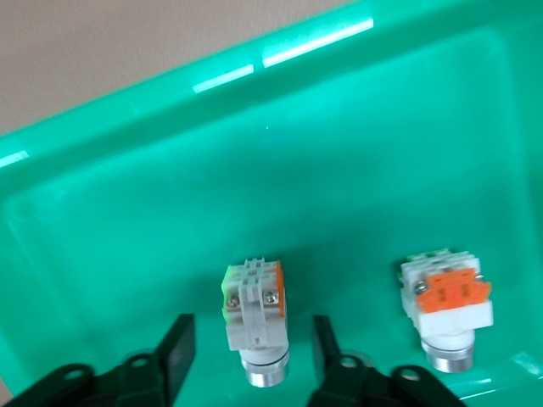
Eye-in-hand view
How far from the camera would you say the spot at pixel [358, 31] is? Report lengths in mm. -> approximately 141 mm
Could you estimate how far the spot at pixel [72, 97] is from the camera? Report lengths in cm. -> approximately 16.4 cm
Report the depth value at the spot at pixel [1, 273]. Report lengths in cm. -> approximately 17.3 cm
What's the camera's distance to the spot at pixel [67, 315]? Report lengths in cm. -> approximately 19.5 cm
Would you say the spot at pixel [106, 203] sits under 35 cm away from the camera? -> yep
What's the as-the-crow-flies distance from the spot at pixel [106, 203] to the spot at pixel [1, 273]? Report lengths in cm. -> approximately 6.6 cm
